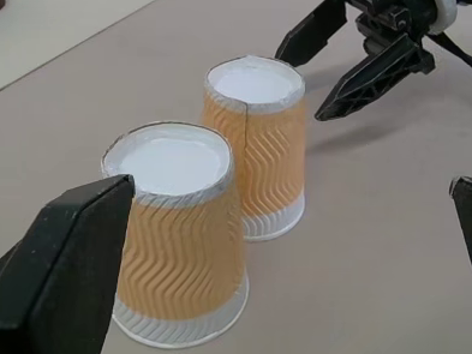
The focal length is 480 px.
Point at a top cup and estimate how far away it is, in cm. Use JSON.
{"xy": [254, 94], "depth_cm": 24.3}
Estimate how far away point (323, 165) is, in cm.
33.3
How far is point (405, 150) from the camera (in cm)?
35.0
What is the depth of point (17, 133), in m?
0.350
